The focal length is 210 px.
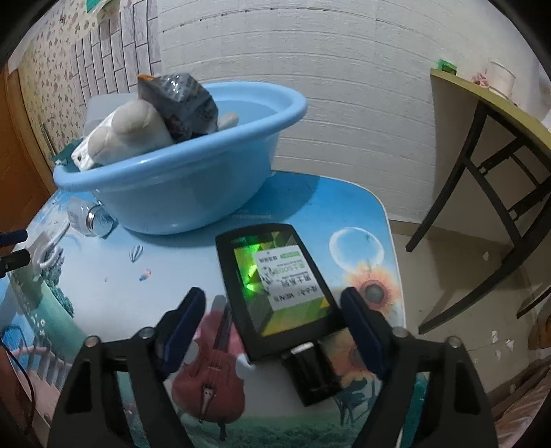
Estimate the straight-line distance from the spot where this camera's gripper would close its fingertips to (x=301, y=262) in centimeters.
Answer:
2.4

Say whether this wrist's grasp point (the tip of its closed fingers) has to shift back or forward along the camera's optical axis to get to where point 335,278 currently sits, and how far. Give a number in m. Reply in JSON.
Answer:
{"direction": "forward", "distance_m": 0.019}

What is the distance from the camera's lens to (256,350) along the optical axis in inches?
3.72

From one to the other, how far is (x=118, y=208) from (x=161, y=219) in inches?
1.41

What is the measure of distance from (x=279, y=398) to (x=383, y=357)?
69mm

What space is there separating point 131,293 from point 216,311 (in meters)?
0.07

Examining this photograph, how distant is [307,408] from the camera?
8.8 centimetres

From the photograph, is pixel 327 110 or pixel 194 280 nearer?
pixel 194 280

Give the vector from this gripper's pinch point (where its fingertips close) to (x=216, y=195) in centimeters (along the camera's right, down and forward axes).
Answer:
(-4.1, -6.2, 1.3)

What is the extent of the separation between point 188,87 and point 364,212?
0.18m

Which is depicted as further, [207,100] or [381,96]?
[381,96]

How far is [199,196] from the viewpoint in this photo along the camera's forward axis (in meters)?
0.13

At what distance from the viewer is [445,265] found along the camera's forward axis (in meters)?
0.75

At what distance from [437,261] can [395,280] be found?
0.93 metres

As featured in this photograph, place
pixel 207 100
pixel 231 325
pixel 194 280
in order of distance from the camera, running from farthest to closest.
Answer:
pixel 194 280 > pixel 231 325 > pixel 207 100

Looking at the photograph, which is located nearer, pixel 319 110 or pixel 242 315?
pixel 242 315

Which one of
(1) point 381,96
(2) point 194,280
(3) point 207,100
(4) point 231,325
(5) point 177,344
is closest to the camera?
(5) point 177,344

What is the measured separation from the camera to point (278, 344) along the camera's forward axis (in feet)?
0.32

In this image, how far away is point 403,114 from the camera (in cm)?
50.5

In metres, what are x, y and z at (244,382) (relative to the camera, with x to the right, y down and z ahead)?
(-0.017, 0.087, 0.099)

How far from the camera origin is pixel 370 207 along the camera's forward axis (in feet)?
0.67

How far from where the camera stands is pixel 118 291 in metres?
0.13

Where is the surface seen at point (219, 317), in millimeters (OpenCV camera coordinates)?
(-35, 56, 128)

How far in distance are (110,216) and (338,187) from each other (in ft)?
0.83

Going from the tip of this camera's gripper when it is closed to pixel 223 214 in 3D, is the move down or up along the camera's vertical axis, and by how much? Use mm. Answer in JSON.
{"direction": "up", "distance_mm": 51}

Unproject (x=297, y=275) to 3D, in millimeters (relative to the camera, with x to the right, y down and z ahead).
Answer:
(14, 26, 125)

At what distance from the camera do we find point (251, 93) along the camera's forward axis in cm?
22.5
